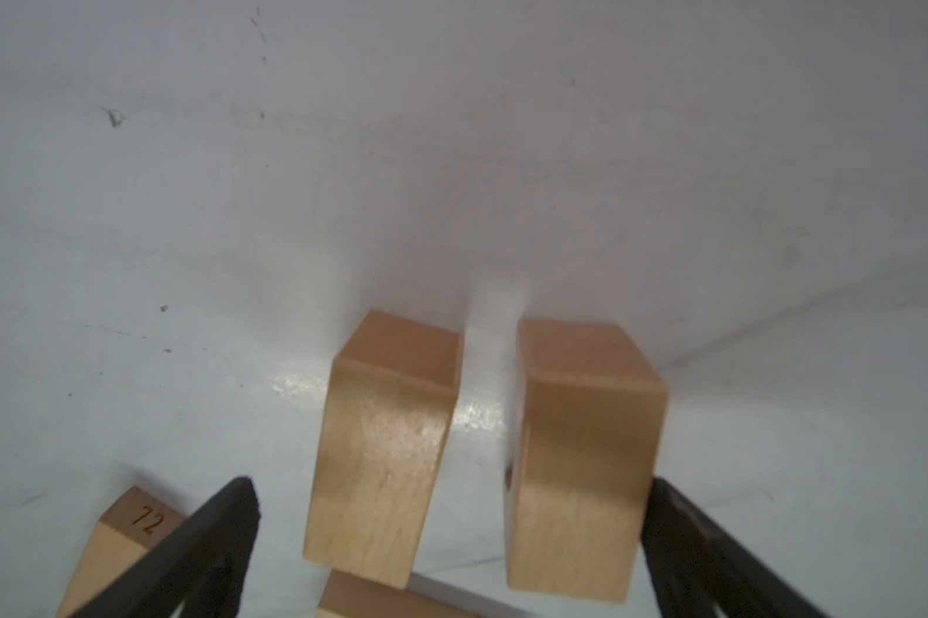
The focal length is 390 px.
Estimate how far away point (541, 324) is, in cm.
10.9
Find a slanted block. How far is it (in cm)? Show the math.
Location: (394, 371)
Opposite edges: (321, 432), (439, 463)
Size in pixels = √((439 − 321)² + (463 − 432)²) = 122 px
Actual size ≈ 2.9 cm
Distance from the camera = focal length × actual size / size in pixels = 390 × 2.9 / 122 = 9.3 cm
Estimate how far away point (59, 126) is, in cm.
11.0
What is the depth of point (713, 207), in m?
0.098
